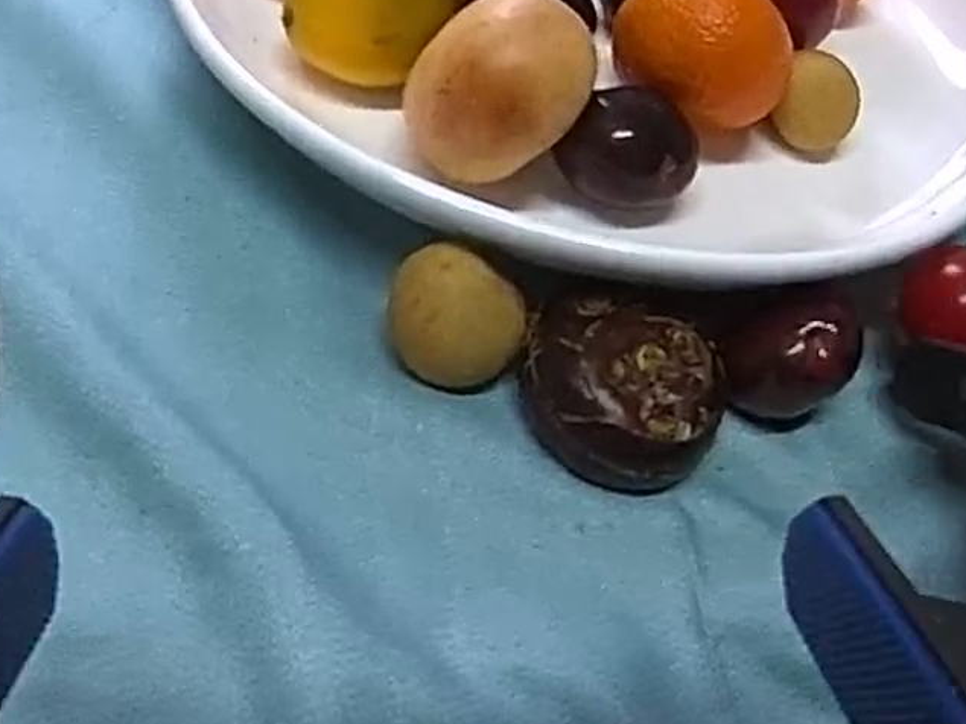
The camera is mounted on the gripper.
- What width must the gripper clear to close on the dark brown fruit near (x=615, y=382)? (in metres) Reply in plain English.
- A grasp on the dark brown fruit near (x=615, y=382) requires a jaw opening of about 0.04 metres.
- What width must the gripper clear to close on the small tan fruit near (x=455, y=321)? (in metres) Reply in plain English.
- A grasp on the small tan fruit near (x=455, y=321) requires a jaw opening of about 0.03 metres.
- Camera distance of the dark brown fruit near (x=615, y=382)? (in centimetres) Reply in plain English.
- The dark brown fruit near (x=615, y=382) is at a depth of 17 centimetres.
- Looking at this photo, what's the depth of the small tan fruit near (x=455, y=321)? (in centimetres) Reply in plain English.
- Seen from the camera, the small tan fruit near (x=455, y=321) lies at a depth of 18 centimetres.
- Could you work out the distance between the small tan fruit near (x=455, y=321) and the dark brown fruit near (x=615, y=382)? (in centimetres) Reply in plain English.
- The direct distance between the small tan fruit near (x=455, y=321) and the dark brown fruit near (x=615, y=382) works out to 3 centimetres.
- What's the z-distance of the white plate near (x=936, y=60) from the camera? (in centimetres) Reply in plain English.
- The white plate near (x=936, y=60) sits 26 centimetres from the camera.
